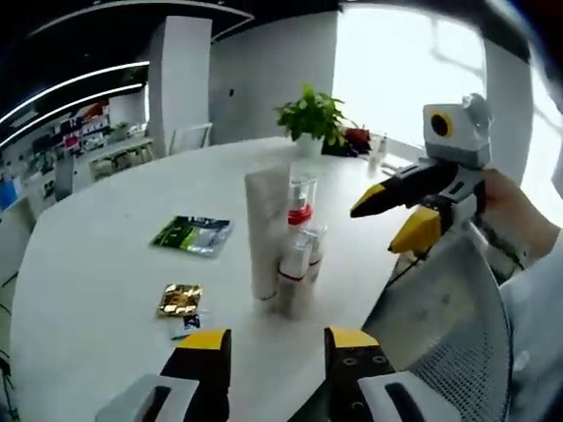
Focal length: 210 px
Question: Teleop here, how wide is the small bottle at pixel 293,290 so I can set the jaws (cm)? A rough figure will do.
Answer: It measures about 3 centimeters.

Question: Guess how far the potted plant at pixel 311,118 is from the lens. Measure in cm. A rough figure will do.
Answer: The camera is 84 centimeters from the potted plant at pixel 311,118.

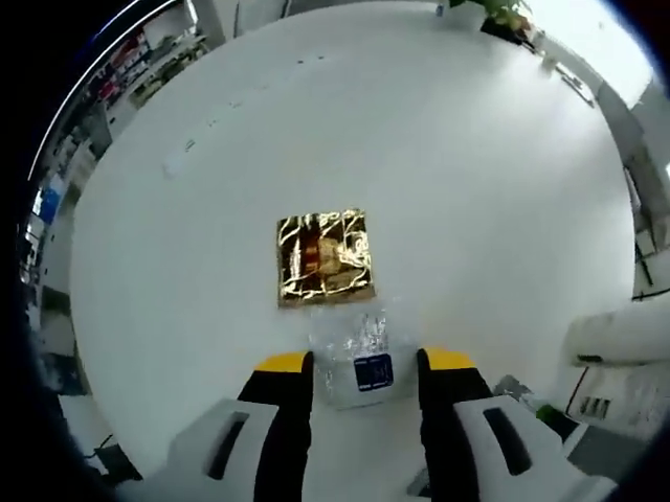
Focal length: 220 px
Question: Teleop here, how wide is the gold foil packet so I can set the jaws (cm)? A rough figure will do.
Answer: It measures about 6 centimeters.

Question: Guess how far the gold foil packet is from the lens. Measure in cm. A rough figure will do.
Answer: The camera is 15 centimeters from the gold foil packet.

